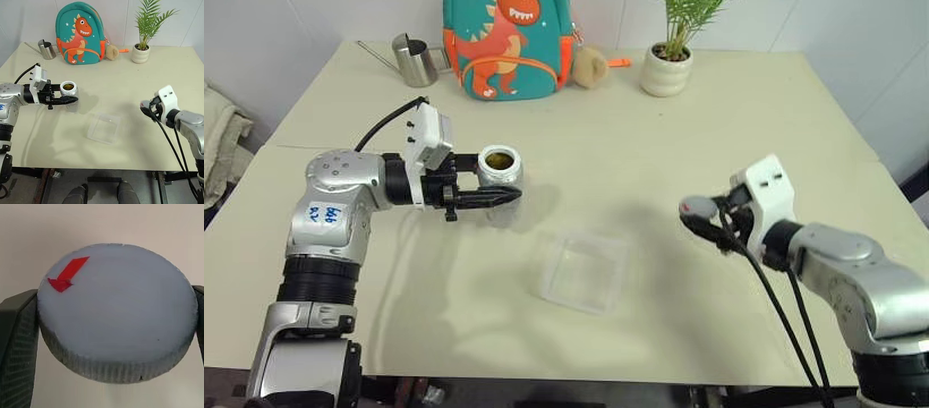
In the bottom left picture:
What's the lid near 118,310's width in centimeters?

I'd estimate 4.6 cm.

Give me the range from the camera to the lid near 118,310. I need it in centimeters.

Looks like 8.6 cm.

